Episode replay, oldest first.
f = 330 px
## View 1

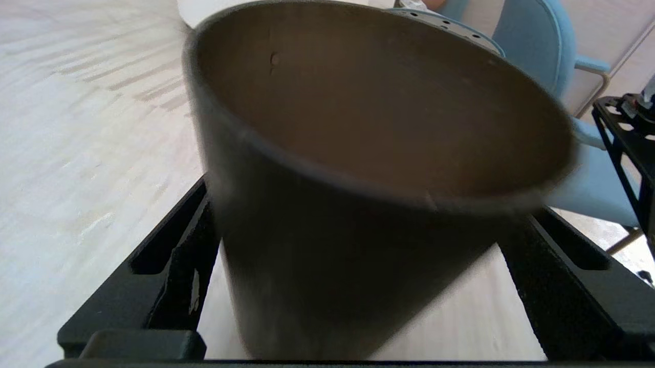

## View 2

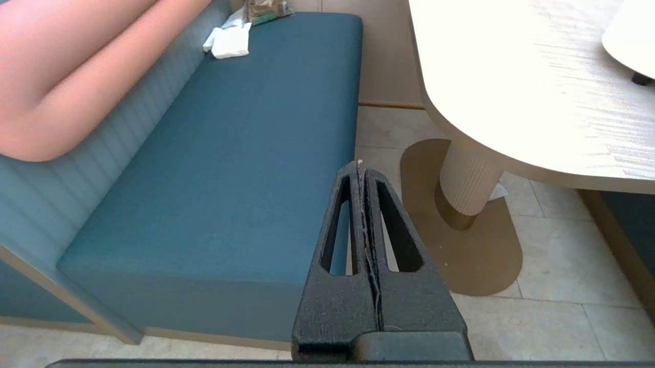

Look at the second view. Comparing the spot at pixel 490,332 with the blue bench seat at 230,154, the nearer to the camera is the blue bench seat at 230,154.
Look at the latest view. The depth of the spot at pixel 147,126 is 85.4 centimeters.
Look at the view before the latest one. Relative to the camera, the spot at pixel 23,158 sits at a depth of 20.9 centimeters.
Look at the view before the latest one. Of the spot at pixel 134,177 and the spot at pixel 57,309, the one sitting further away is the spot at pixel 134,177.
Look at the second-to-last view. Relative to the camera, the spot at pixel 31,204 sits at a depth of 18.5 centimeters.
